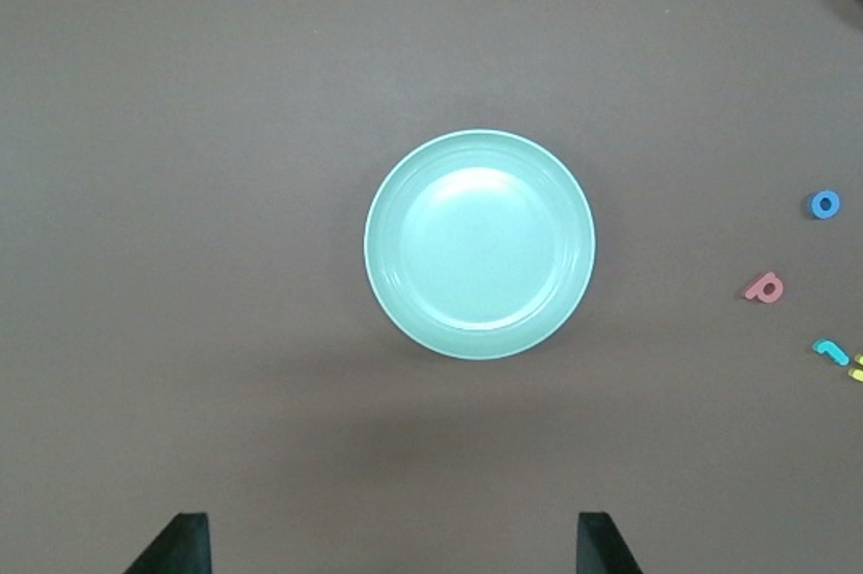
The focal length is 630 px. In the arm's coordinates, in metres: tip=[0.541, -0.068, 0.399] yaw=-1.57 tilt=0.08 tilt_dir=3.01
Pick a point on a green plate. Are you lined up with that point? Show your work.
Green plate: pixel (478, 227)
Where the gripper would land: (428, 287)
Gap right in the image ≈ 0.046 m
Gap up in the image ≈ 0.053 m
Image right, in the arm's axes = (cos(yaw), sin(yaw)) = (cos(-1.57), sin(-1.57)) = (0.001, -1.000)
Image up, in the arm's axes = (-sin(yaw), cos(yaw)) = (1.000, 0.001)
Move = gap right · image right + gap up · image up = 0.046 · (0.001, -1.000) + 0.053 · (1.000, 0.001) = (0.053, -0.046) m
Target = tip + move = (0.541, -0.068) + (0.053, -0.046) = (0.594, -0.114) m
Distance to move = √(0.053² + (-0.046)²) = 0.070 m
Lined up (within 0.02 m)? 0.070 ≥ 0.02, so no
